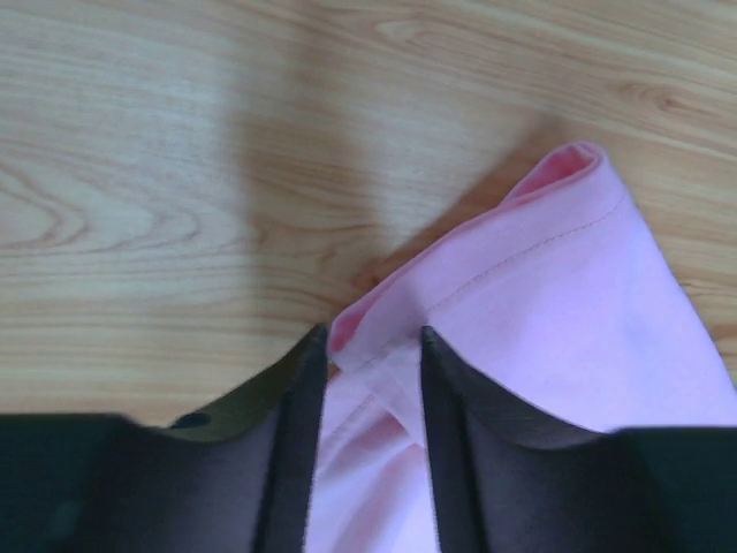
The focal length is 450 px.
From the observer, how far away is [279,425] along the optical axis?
0.077m

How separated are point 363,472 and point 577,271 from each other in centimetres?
10.8

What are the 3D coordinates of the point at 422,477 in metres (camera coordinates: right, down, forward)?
(0.018, 0.080, 0.181)

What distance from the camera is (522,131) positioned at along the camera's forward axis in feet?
0.436

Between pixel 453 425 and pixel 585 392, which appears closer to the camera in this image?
pixel 453 425

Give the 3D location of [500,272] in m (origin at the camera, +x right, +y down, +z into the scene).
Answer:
(0.040, -0.002, 0.144)

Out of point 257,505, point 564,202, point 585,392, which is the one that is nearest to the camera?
point 257,505

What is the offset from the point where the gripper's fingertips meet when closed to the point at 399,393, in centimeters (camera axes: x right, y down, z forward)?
(0.9, 1.9, 0.8)

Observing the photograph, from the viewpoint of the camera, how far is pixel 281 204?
0.130 m

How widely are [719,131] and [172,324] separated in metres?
0.187

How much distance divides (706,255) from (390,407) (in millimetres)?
132

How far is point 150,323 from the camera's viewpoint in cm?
13.9

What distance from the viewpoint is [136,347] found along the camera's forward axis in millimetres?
142

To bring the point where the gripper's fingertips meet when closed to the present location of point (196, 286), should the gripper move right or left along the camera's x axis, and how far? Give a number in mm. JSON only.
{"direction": "left", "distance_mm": 54}

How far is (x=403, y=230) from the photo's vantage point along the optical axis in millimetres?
141

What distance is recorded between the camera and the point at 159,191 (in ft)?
0.400

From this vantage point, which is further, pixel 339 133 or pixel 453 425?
pixel 339 133

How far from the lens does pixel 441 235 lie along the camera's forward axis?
0.144 meters

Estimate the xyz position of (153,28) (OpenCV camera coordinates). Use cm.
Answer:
(-5.3, -5.9, 10.5)

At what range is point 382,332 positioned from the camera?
14.6cm

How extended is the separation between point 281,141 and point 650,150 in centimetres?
11.6

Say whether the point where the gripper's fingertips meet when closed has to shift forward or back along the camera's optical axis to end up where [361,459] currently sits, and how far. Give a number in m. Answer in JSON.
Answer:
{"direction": "forward", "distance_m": 0.020}

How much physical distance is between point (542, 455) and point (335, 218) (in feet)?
0.337

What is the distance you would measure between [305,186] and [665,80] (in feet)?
0.369

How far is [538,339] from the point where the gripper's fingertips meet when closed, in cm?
5.9

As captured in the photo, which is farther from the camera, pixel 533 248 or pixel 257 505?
pixel 533 248

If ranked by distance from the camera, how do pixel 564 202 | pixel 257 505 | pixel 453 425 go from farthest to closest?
pixel 564 202, pixel 453 425, pixel 257 505
